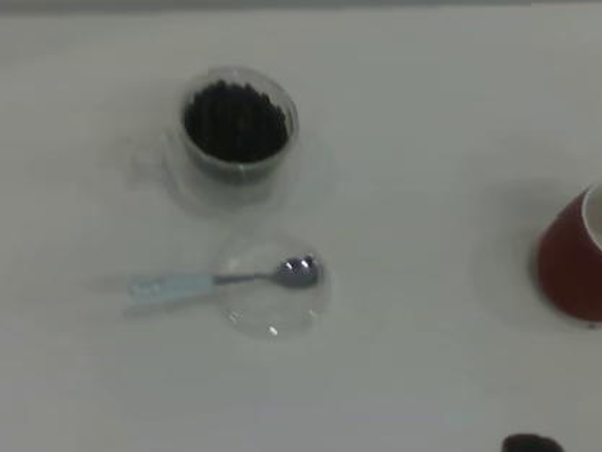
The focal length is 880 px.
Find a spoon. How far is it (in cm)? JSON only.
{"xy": [299, 272], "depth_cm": 65.3}
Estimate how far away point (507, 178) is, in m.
0.73
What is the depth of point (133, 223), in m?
0.65
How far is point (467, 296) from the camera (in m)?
0.67
